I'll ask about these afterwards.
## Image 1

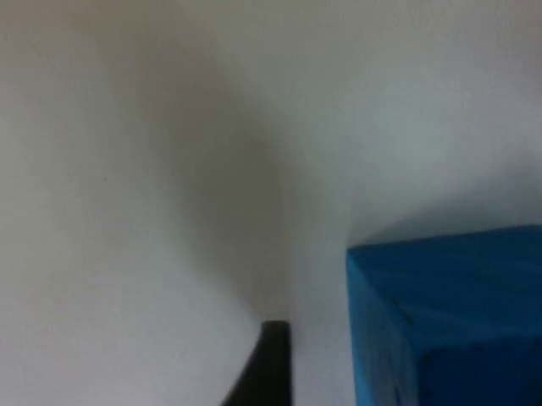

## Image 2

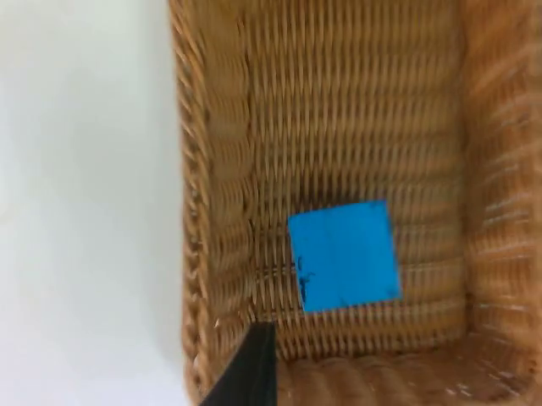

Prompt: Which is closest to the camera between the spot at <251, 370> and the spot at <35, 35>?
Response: the spot at <251, 370>

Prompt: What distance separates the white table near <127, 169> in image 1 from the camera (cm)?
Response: 12.0 centimetres

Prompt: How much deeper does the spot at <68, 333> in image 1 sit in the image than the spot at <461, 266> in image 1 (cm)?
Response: 2.0 centimetres

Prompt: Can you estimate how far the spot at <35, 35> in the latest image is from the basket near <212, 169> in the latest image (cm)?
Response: 15.4 centimetres

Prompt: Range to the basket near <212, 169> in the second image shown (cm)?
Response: 28.4 centimetres

